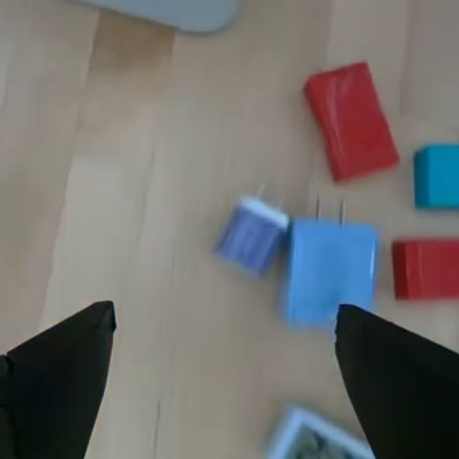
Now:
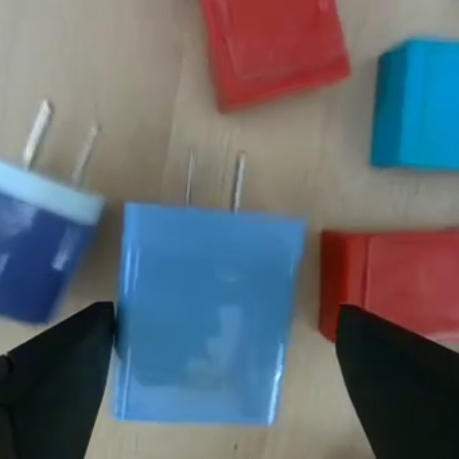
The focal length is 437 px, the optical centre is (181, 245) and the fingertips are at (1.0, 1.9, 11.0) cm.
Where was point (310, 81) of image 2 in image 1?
[379, 166]
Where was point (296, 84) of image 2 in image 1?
[372, 168]
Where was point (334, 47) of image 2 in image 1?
[390, 149]
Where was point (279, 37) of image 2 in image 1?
[362, 145]
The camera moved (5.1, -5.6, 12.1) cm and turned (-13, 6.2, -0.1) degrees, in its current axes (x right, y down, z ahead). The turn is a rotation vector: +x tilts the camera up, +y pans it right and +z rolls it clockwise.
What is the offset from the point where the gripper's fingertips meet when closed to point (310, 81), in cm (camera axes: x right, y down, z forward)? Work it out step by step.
In image 1: (379, 166)
Lens distortion: small, but the shift is too small to rely on once the turn is undone
Estimated depth ≈ 11.6 cm
Right of the camera = (x - centre x) · depth / focal length = (310 - 181) · 11.6 / 437 = 3.4 cm
Down from the camera = (y - centre y) · depth / focal length = (81 - 245) · 11.6 / 437 = -4.4 cm
Offset = (right, down, depth) - fingertips = (3.4, -4.4, 11.6) - (1.0, 1.9, 11.0) = (2.4, -6.3, 0.6) cm
Between the fingers? no
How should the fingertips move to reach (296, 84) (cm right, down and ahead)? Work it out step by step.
In image 1: (372, 168)
Lens distortion: small, but the shift is too small to rely on once the turn is undone
Estimated depth ≈ 11.6 cm
Right of the camera = (x - centre x) · depth / focal length = (296 - 181) · 11.6 / 437 = 3.1 cm
Down from the camera = (y - centre y) · depth / focal length = (84 - 245) · 11.6 / 437 = -4.3 cm
Offset = (right, down, depth) - fingertips = (3.1, -4.3, 11.6) - (1.0, 1.9, 11.0) = (2.1, -6.2, 0.6) cm
Between the fingers? no
